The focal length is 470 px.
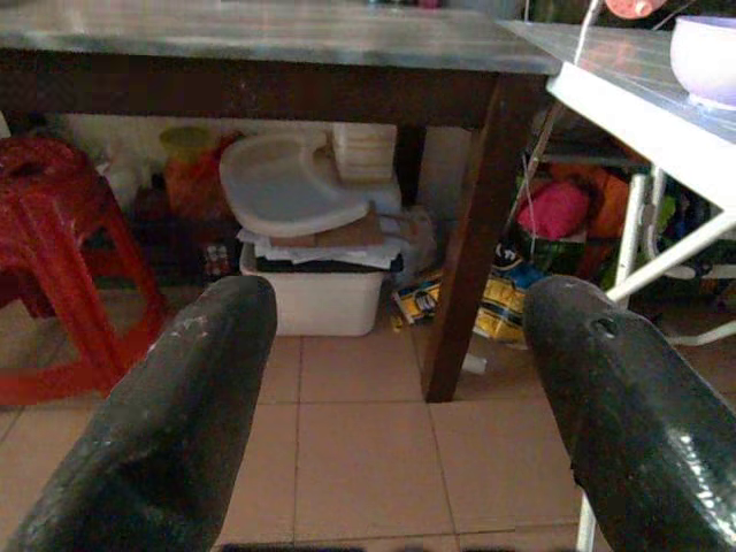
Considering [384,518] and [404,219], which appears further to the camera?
[404,219]

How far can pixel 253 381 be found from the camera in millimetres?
86

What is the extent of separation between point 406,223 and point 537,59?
1.802 ft

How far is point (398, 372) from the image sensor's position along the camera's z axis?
1.047m

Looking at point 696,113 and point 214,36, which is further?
point 214,36

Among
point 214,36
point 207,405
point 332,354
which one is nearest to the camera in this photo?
point 207,405

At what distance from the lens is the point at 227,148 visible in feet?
3.738

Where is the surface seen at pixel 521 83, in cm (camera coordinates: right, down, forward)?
(18.5, -23.7, 58.6)

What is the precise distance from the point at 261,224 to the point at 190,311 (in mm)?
924

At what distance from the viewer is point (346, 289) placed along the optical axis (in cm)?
101.0

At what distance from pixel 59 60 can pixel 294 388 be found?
0.702 m

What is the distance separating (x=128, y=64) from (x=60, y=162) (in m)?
0.360

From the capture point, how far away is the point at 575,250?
108.6 centimetres

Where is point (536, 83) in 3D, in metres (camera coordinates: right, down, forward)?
(0.204, -0.238, 0.588)

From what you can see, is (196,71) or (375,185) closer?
(196,71)

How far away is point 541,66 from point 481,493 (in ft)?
2.339

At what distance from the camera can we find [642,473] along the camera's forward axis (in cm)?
6.2

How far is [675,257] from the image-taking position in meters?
0.618

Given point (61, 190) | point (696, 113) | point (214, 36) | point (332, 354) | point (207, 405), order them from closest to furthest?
1. point (207, 405)
2. point (696, 113)
3. point (214, 36)
4. point (61, 190)
5. point (332, 354)

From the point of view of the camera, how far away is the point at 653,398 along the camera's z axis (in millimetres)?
63

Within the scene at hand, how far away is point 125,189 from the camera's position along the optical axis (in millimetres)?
1073

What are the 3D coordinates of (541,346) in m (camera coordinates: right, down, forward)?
(0.034, 0.015, 0.094)
